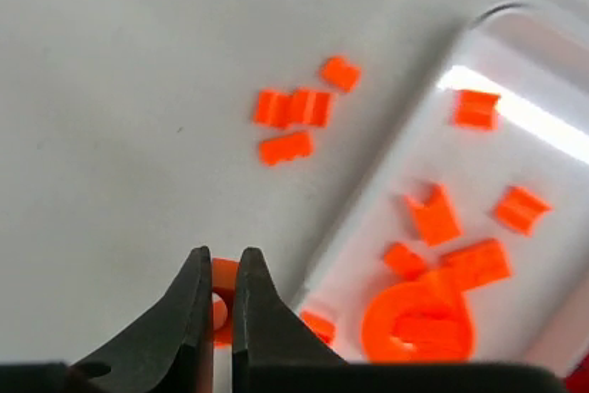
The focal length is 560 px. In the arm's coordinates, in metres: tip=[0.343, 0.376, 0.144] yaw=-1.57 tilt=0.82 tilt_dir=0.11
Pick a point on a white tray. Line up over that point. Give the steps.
White tray: pixel (561, 20)
Spot straight below the gripper: (270, 213)
Offset right in the image ≈ 0.125 m
Offset up in the image ≈ 0.081 m
Image right, in the arm's axes = (cos(yaw), sin(yaw)) = (cos(-1.57), sin(-1.57)) = (0.001, -1.000)
Image up, in the arm's axes = (-sin(yaw), cos(yaw)) = (1.000, 0.001)
Move = offset right × image right + offset up × image up = 0.125 × (0.001, -1.000) + 0.081 × (1.000, 0.001) = (0.081, -0.125) m
New position = tip + move = (0.343, 0.376) + (0.081, -0.125) = (0.424, 0.251) m
Length of the move = √(0.081² + (-0.125)²) = 0.149 m
Lined up to begin with (within 0.02 m)? 0.149 ≥ 0.02, so no
